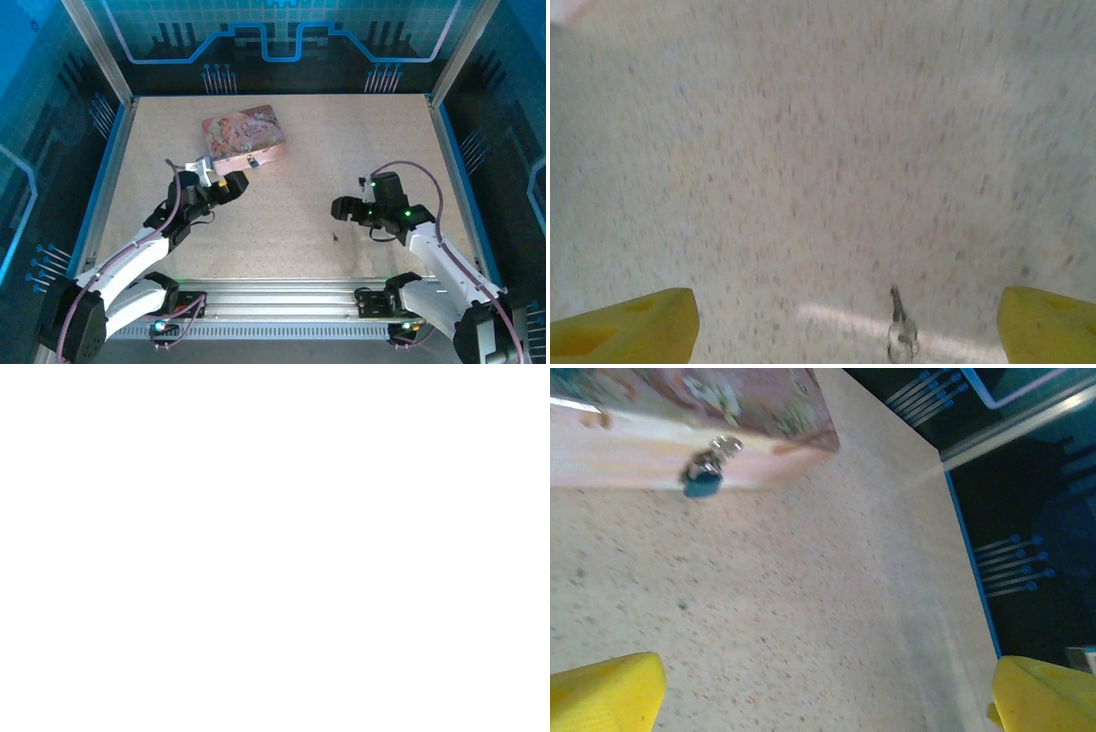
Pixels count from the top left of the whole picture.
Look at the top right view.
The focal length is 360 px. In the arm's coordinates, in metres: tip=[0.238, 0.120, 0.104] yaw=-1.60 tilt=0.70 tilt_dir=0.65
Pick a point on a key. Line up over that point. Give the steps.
Key: pixel (899, 331)
Where the gripper would land: (938, 250)
Error right in the picture ≈ -0.022 m
Error up in the picture ≈ -0.044 m
Picture right, in the arm's axes = (cos(yaw), sin(yaw)) = (cos(-1.60), sin(-1.60)) = (-0.029, -1.000)
Picture up, in the arm's axes = (-sin(yaw), cos(yaw)) = (1.000, -0.029)
Move = error right · picture right + error up · picture up = -0.022 · (-0.029, -1.000) + (-0.044) · (1.000, -0.029) = (-0.043, 0.023) m
New position = tip + move = (0.238, 0.120) + (-0.043, 0.023) = (0.195, 0.143) m
Distance to move = √((-0.043)² + 0.023²) = 0.049 m
Lined up before moving (within 0.02 m)? 0.049 ≥ 0.02, so no
